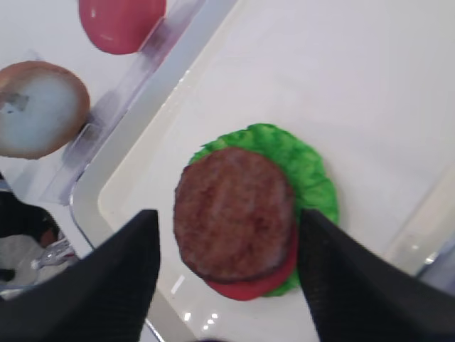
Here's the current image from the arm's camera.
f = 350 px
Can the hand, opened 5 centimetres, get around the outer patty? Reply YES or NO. NO
